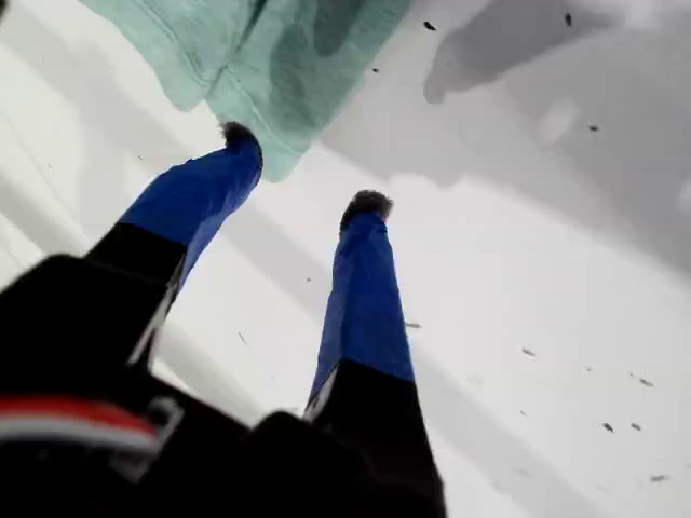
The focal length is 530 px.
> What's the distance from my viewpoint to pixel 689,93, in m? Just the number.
0.126
